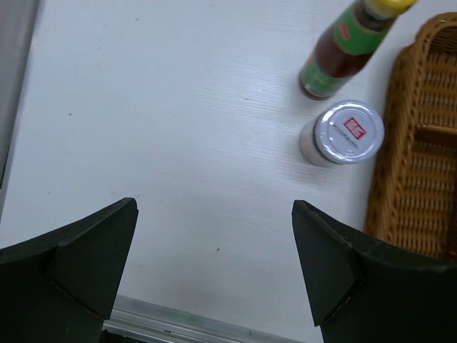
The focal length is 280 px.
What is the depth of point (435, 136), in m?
0.312
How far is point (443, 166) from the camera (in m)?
0.342
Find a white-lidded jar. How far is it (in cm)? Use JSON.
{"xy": [346, 135], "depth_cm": 26.5}
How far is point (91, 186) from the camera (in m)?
0.382
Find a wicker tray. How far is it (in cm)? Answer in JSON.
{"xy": [411, 214], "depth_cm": 34.3}
